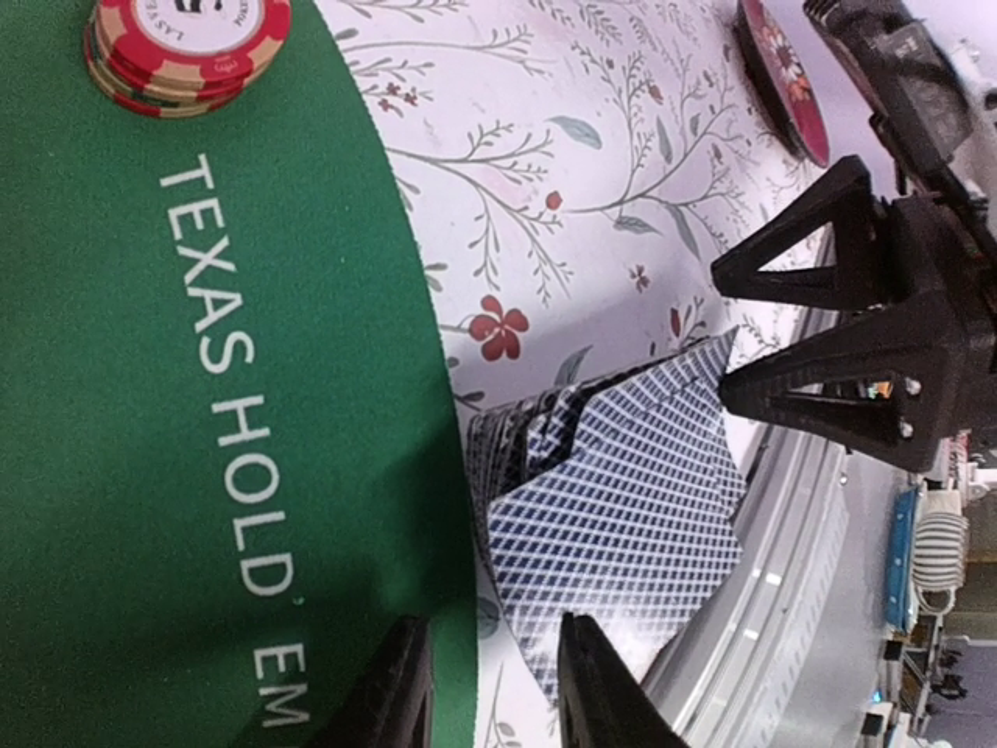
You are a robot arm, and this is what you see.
> Measure how far the white floral cloth at (x=514, y=94) sits above or below the gripper's centerline in the wrist view. I need it in centimetres. Tell me briefly.
You need 9.9 cm up.
> To get my fingers lined up with the white floral cloth at (x=514, y=94), which way and how far do I move sideways? I need it in centimetres. Tell me briefly.
Maybe 0.6 cm right.
> How far ahead along the tool axis is the white floral cloth at (x=514, y=94) from the TCP? I need it in centimetres. Tell me briefly.
Something like 11.0 cm.
